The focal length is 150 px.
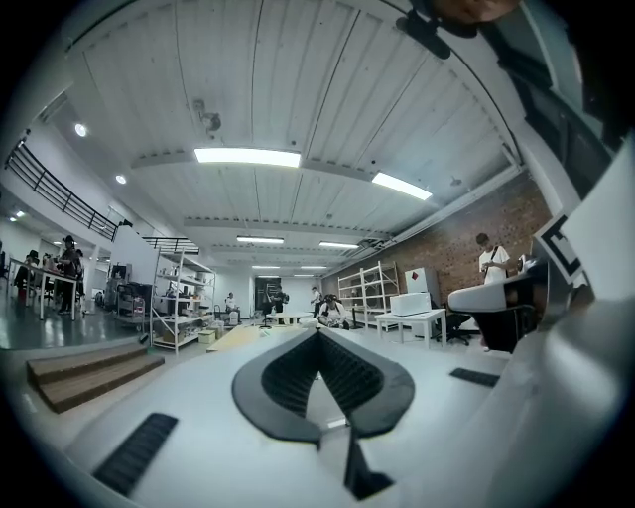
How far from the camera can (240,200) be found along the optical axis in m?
2.72

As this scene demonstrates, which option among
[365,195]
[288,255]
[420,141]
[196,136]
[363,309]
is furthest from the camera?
[288,255]

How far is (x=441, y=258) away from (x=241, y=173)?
4.49 m

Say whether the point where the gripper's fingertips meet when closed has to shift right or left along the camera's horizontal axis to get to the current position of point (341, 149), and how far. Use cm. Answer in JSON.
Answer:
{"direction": "right", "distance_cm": 32.9}

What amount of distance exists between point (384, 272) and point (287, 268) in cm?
356.4

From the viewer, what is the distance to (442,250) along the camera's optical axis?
2.98 m

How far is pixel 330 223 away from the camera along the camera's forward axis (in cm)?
384.8

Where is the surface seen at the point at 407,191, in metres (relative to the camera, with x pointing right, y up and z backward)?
(1.431, 0.985, -2.075)

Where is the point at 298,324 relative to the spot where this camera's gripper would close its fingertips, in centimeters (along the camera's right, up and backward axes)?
(-24.1, -82.9, -164.1)

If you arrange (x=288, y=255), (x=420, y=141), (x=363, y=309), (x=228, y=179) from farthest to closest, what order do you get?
1. (x=288, y=255)
2. (x=363, y=309)
3. (x=228, y=179)
4. (x=420, y=141)

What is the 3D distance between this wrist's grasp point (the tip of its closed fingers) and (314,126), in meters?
2.06

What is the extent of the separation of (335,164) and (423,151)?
1.34m

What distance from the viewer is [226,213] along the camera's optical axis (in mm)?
3084

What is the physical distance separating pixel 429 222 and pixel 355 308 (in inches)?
135.67

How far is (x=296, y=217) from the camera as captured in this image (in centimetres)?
351.4

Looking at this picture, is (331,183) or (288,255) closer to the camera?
(331,183)

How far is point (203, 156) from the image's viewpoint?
1.25m

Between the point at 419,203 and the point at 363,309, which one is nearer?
the point at 419,203

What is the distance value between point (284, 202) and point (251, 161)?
4.799 ft

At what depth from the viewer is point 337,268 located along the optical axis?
6127 millimetres

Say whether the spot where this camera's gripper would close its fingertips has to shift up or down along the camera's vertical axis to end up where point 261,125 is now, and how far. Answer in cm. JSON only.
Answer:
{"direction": "up", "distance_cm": 155.5}

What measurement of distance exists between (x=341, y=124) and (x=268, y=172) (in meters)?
1.27

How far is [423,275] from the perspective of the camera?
9.366 feet

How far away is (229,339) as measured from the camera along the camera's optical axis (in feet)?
3.30

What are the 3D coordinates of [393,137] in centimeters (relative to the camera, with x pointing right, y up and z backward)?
(100.3, 153.3, -155.3)

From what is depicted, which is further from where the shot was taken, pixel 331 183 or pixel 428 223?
pixel 428 223

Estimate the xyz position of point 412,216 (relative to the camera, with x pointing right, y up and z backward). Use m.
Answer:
(2.516, 0.984, -3.524)
